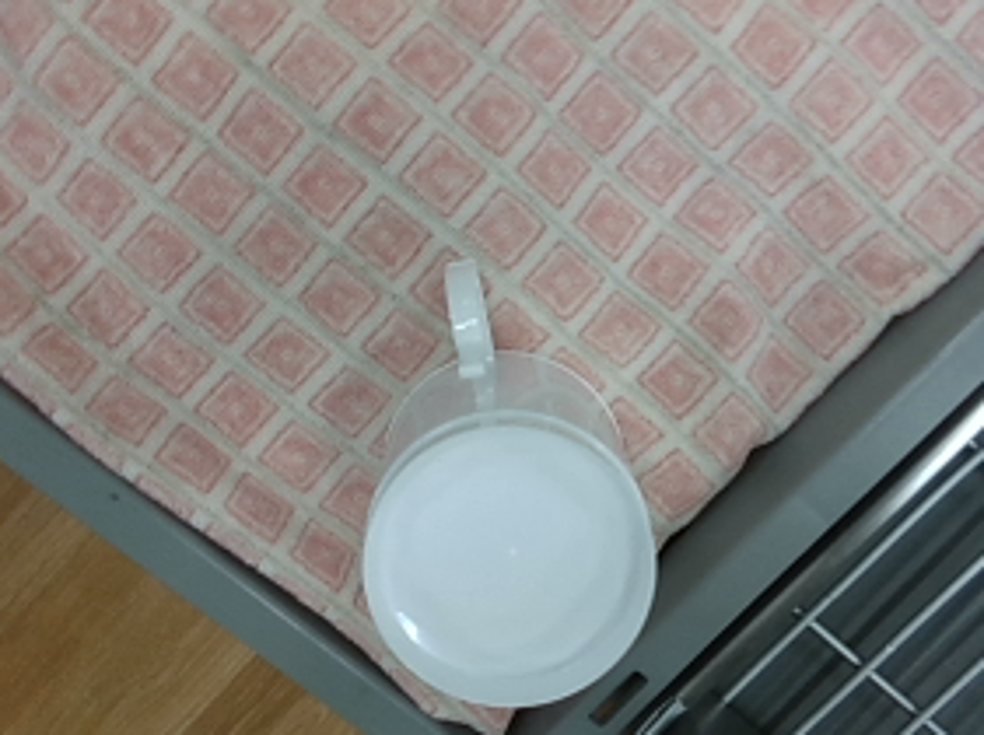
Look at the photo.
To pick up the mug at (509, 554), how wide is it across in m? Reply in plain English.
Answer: In reality, the mug at (509, 554) is 0.062 meters wide.
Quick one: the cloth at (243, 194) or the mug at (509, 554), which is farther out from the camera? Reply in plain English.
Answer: Of the mug at (509, 554) and the cloth at (243, 194), the more distant from the viewpoint is the cloth.
